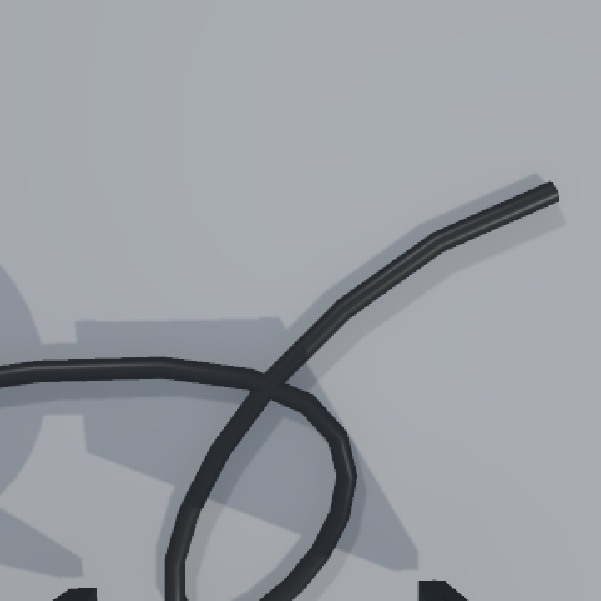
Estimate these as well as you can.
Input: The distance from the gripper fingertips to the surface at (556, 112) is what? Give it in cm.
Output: The surface at (556, 112) is 10.3 cm away.
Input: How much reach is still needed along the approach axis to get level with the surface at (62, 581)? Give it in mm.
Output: Still 6 mm.
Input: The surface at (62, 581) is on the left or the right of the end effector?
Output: The answer is left.
